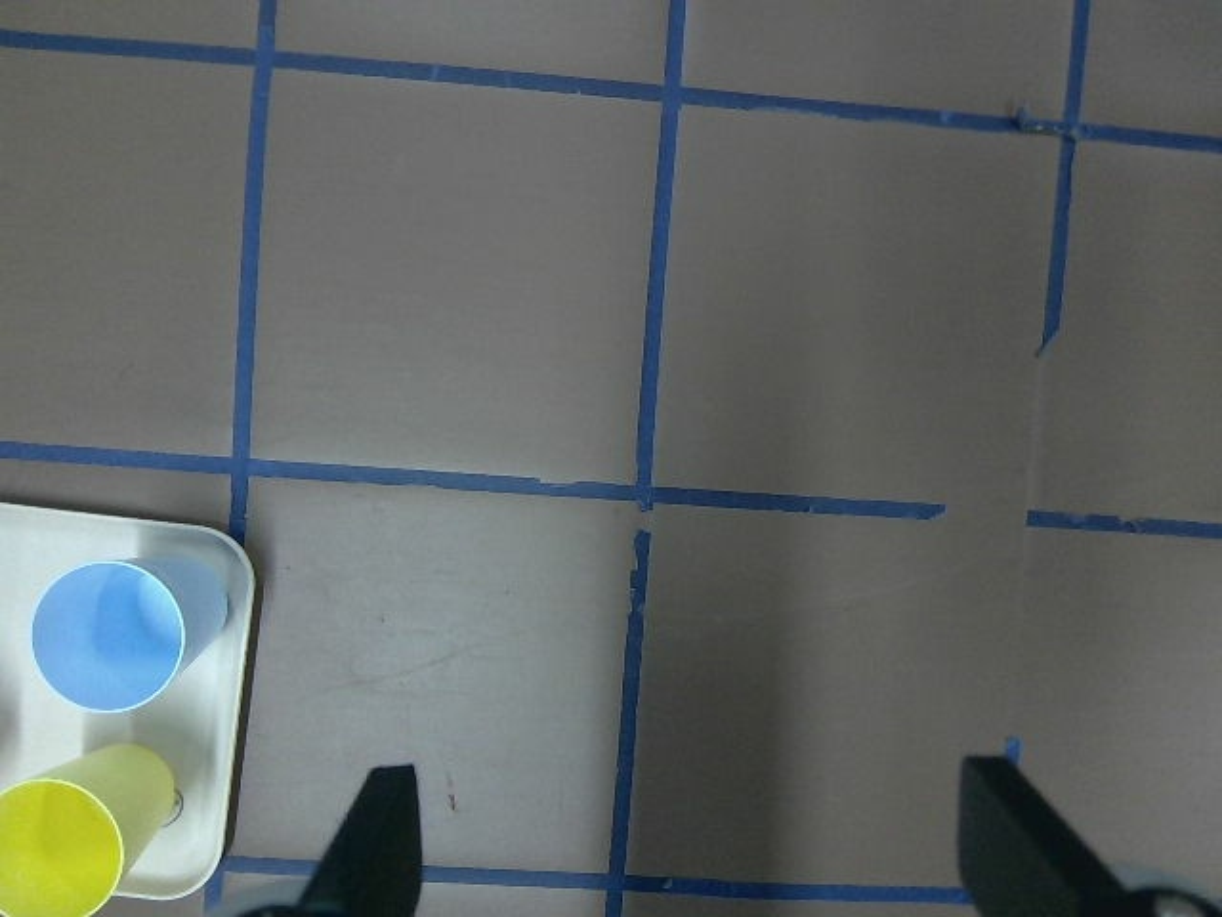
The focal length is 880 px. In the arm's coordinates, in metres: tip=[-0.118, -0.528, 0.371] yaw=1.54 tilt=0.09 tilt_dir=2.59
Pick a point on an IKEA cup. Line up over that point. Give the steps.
IKEA cup: pixel (121, 625)
Where the gripper would land: (610, 538)
Gap right in the image ~ -0.263 m
Gap up in the image ~ -0.036 m
Image right, in the arm's axes = (cos(yaw), sin(yaw)) = (cos(1.54), sin(1.54)) = (0.031, 1.000)
Image up, in the arm's axes = (-sin(yaw), cos(yaw)) = (-1.000, 0.031)
Move = gap right * image right + gap up * image up = -0.263 * (0.031, 1.000) + (-0.036) * (-1.000, 0.031) = (0.028, -0.264) m
Goal = tip + move = (-0.118, -0.528) + (0.028, -0.264) = (-0.090, -0.792) m
Distance to move = sqrt(0.028**2 + (-0.264)**2) = 0.265 m
Lined up to begin with (within 0.02 m)? 0.265 >= 0.02, so no
